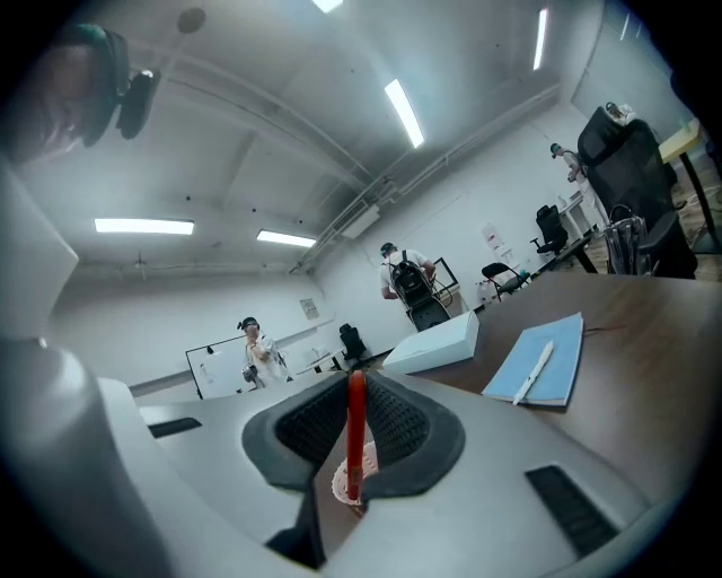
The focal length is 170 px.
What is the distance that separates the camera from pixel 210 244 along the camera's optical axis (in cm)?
252.5

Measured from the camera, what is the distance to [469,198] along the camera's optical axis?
2922 mm

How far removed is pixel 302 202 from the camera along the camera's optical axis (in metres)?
3.166

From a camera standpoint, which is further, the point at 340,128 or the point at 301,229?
the point at 301,229

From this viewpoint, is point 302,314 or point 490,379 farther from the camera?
point 302,314

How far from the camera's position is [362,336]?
4.465 m

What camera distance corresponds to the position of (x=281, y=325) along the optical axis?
11.640 feet

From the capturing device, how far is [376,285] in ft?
13.823

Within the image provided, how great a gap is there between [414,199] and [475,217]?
4.568 ft

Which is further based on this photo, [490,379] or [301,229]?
[301,229]

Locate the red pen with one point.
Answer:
(354, 435)

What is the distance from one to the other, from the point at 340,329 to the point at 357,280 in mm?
1462

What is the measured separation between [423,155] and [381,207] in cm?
159.1

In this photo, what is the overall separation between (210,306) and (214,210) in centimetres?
172.0

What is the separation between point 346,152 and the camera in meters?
2.444

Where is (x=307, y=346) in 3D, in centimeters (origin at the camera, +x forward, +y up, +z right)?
(378.4, -144.2, -122.0)

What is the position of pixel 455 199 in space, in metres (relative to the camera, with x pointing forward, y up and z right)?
(3.087, 1.797, 2.015)

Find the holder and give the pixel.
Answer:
(342, 484)

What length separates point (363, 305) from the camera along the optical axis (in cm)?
441.7
